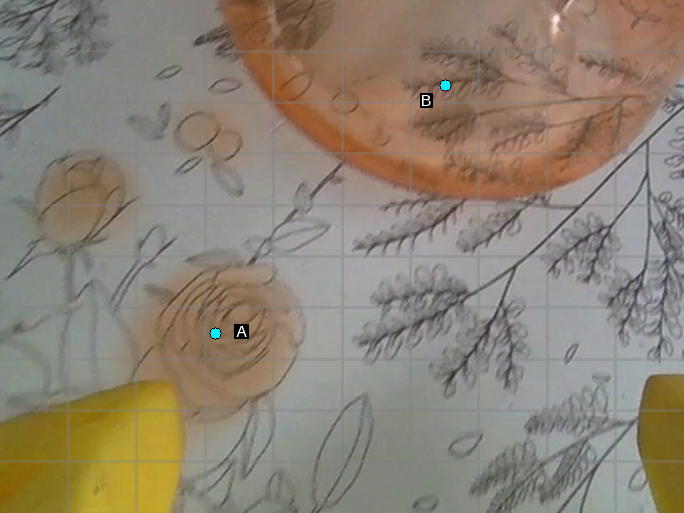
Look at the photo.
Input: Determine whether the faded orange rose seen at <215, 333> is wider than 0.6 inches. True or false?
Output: true
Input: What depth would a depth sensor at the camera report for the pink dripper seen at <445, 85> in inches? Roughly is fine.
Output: 6 inches
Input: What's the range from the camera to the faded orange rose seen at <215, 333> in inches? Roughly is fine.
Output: 5 inches
